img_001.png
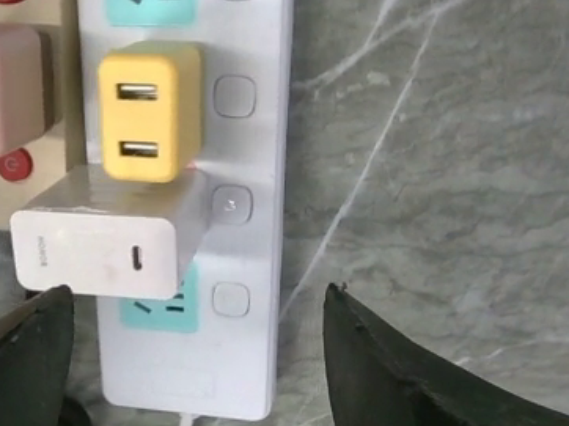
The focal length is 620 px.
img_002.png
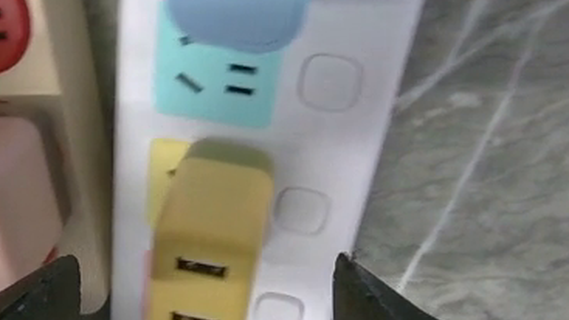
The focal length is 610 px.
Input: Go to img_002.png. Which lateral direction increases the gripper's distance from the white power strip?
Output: left
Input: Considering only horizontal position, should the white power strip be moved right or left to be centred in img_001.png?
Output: right
